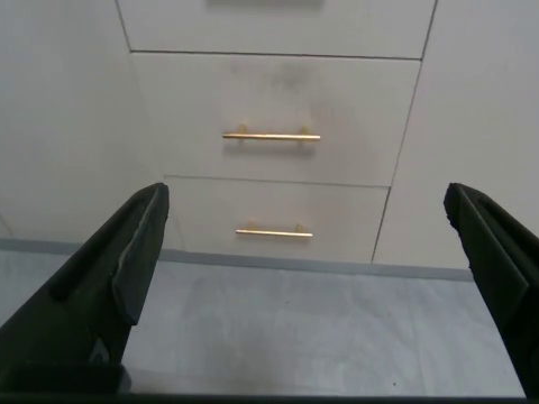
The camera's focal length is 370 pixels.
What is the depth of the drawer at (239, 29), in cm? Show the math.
Real span ≈ 39.3 cm
Edge pixels: (126, 29), (427, 29)
Span in pixels = 427 - 126 = 301 px
Distance = focal length × real span / span in pixels = 370 × 39.3 / 301 = 48.3 cm
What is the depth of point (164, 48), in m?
0.500
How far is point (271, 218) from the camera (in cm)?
72.3
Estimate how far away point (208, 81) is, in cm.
53.0
